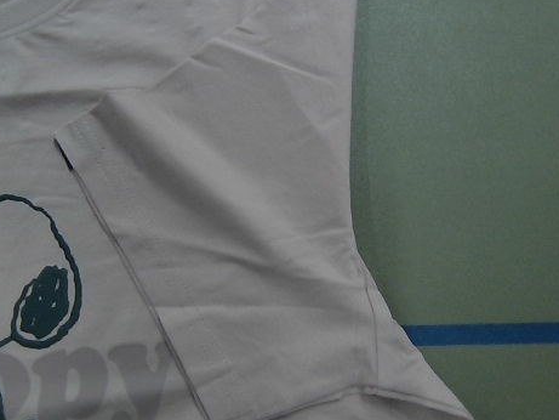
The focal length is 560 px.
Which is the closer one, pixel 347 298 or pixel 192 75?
pixel 347 298

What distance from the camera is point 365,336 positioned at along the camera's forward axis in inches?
10.65

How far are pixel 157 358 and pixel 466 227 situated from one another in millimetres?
166

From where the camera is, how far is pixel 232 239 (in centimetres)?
27.9

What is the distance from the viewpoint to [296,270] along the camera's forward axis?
276 millimetres

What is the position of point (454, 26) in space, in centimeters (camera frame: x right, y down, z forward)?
(9.1, -9.6, 29.6)

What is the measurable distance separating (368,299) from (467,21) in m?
0.15

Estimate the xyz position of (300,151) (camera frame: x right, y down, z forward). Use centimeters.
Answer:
(1.0, -3.0, 28.7)

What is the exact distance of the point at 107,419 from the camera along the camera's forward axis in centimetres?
27.0

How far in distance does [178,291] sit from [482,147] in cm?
16.9

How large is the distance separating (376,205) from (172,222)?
0.10 m

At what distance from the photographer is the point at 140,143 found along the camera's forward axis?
0.29 metres

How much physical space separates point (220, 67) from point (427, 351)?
177mm

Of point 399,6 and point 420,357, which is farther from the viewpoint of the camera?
point 399,6

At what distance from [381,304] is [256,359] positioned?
0.216 ft

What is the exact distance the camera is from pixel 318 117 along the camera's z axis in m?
0.29

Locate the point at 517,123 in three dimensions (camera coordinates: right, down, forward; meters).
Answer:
(0.120, -0.044, 0.290)

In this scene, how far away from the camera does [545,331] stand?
10.86 inches

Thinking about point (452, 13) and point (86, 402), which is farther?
point (452, 13)

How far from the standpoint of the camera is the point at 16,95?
29.2 centimetres

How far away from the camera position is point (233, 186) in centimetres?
28.3
